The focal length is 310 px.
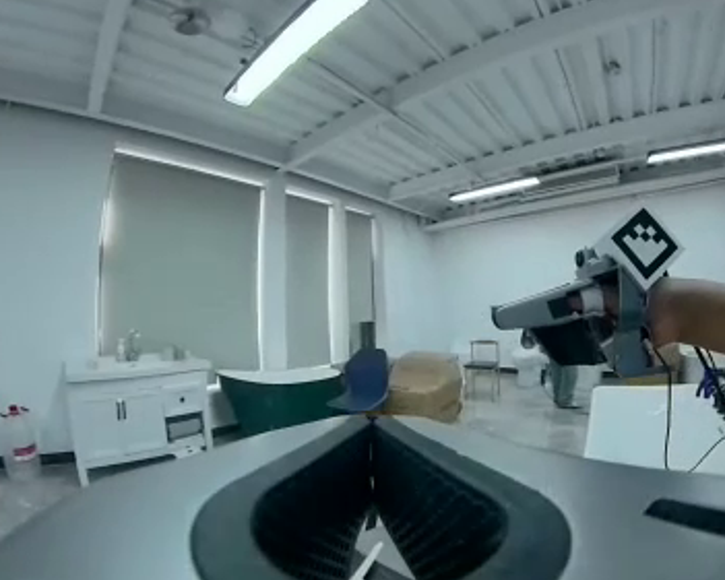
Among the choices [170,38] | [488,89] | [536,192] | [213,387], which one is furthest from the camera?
[536,192]

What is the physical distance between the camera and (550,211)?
14.545 feet

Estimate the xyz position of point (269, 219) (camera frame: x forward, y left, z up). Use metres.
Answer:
(3.494, 1.089, 0.807)

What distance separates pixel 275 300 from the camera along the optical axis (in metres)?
3.511

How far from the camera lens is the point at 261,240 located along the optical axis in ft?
11.383

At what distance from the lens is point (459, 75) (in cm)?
186.1

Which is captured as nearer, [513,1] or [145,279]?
[513,1]

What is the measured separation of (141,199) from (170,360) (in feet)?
4.923

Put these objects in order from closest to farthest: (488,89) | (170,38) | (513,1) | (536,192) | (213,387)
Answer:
(513,1), (170,38), (488,89), (213,387), (536,192)

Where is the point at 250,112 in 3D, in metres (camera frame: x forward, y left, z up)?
(2.560, 1.066, 1.641)

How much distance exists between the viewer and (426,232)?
17.924 feet

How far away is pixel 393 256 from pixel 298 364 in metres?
2.242

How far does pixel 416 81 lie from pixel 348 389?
109.89 inches

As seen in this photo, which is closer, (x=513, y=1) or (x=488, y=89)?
(x=513, y=1)

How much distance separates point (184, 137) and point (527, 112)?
3339 millimetres

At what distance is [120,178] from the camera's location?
7.749 feet

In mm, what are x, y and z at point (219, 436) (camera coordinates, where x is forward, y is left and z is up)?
(2820, 1398, -1454)

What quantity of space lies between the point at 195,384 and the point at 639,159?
574.2cm

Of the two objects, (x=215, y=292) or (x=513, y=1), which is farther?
(x=215, y=292)

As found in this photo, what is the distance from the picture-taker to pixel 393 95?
7.430 ft

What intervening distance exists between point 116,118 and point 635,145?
226.78 inches

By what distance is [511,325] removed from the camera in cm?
28.2

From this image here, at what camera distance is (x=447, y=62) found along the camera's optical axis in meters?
1.907
